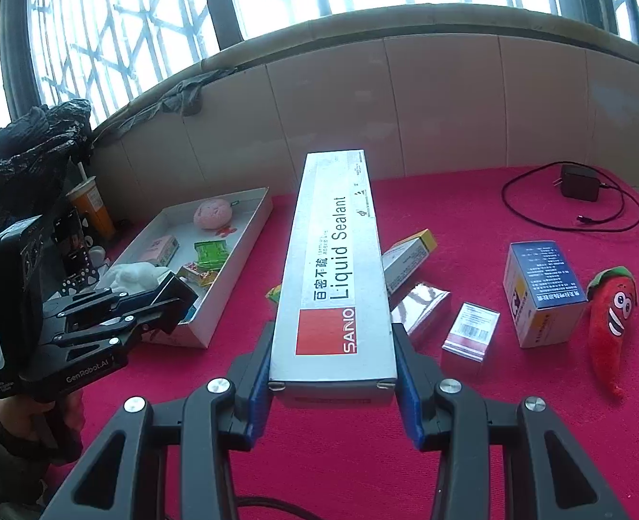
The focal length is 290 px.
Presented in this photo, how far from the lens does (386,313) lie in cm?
10.5

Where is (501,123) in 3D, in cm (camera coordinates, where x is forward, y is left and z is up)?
(40.3, -31.5, 23.9)

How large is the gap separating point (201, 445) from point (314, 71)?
1.648 ft

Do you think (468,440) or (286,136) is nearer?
(468,440)

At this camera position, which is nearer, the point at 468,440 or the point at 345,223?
the point at 468,440

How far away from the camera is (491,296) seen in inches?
9.85

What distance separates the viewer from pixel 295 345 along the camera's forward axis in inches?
3.95

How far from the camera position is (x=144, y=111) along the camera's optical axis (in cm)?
48.6

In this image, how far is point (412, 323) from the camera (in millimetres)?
229

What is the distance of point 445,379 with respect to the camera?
0.249 feet

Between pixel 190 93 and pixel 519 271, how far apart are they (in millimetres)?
573

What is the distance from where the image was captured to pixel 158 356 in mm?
294

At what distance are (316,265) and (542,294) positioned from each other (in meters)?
0.18

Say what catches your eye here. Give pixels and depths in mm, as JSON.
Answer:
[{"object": "long sealant box", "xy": [336, 264], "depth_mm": 124}]

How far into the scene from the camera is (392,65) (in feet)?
1.27

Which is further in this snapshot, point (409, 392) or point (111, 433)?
point (409, 392)

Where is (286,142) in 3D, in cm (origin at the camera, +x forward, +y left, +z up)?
(49.9, 6.1, 21.0)

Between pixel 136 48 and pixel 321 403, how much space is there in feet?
3.27
